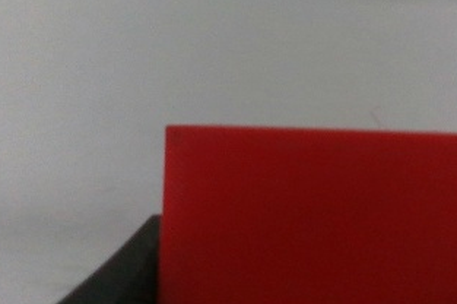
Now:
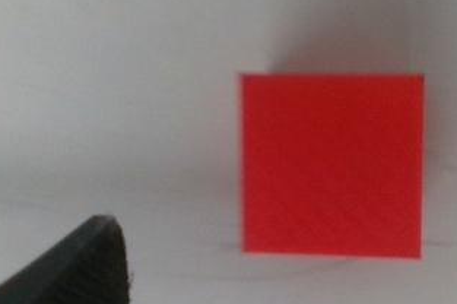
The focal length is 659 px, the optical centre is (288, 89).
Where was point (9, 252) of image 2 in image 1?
out of view
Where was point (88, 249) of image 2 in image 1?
on the gripper
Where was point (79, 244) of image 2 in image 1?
on the gripper
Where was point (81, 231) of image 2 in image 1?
on the gripper
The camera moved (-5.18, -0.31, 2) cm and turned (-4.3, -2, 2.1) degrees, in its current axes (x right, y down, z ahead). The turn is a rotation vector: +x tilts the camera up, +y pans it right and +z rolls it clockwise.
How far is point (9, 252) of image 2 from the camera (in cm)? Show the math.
Same point in image 1: out of view, so can't triangulate
Depth ~ 25.3 cm
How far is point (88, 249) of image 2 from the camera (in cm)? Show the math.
Same point in image 1: it moves with the camera, so can't triangulate
Depth ~ 10.1 cm
